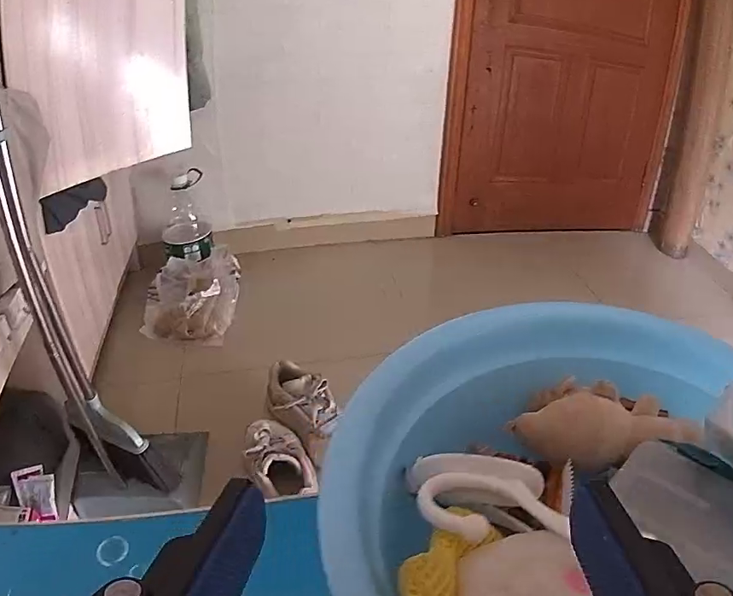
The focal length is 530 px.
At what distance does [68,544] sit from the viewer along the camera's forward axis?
243 millimetres

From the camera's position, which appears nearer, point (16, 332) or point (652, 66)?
point (16, 332)

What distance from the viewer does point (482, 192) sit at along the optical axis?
5.653ft

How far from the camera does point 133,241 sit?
4.903ft

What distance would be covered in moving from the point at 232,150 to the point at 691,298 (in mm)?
1535

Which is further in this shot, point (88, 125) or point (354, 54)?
point (354, 54)

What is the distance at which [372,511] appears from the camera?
18.3cm

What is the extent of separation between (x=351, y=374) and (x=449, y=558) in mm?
1050

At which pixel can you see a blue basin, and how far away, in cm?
(377, 394), 21.8 cm

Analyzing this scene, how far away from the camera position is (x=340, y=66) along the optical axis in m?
1.421

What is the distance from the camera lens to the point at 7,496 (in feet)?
2.461

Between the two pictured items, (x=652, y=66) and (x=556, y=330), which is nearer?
(x=556, y=330)

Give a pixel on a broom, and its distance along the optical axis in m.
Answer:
(104, 426), 0.746 m

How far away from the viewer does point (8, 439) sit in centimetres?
80.0

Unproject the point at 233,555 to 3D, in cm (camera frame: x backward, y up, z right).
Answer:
(-9.1, -4.9, -2.7)

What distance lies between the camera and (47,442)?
846mm

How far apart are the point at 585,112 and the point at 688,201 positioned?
0.515m

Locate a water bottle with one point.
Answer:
[185, 230]

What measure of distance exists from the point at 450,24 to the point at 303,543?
151.0 centimetres

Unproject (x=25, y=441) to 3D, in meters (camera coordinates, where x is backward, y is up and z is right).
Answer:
(-0.816, -0.251, -0.657)
